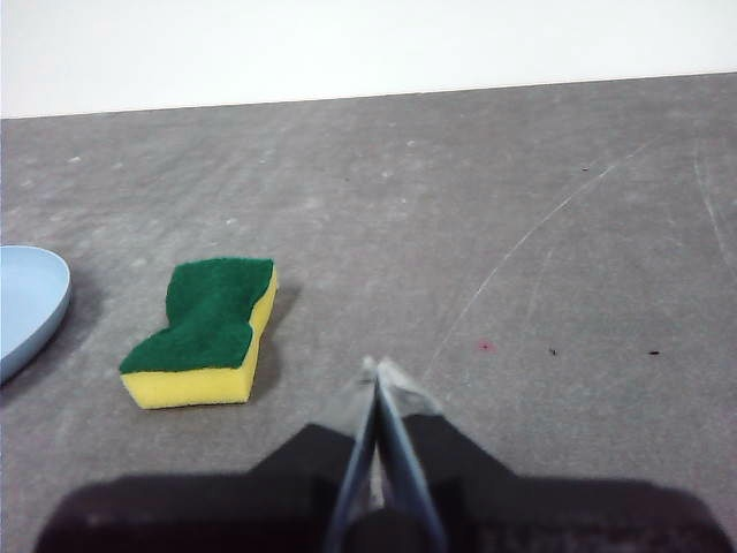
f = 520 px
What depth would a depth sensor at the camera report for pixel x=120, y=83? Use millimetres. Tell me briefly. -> Close to 797 millimeters.
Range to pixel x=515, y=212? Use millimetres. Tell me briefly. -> 437 millimeters.
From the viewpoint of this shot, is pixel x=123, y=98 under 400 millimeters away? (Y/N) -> N
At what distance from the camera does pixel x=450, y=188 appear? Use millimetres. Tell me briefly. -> About 488 millimeters.
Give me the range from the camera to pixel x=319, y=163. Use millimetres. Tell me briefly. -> 575 millimeters or so.
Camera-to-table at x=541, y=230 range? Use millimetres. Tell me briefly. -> Somewhere near 408 millimeters.
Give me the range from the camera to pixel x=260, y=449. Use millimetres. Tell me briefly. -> 264 millimeters, roughly.
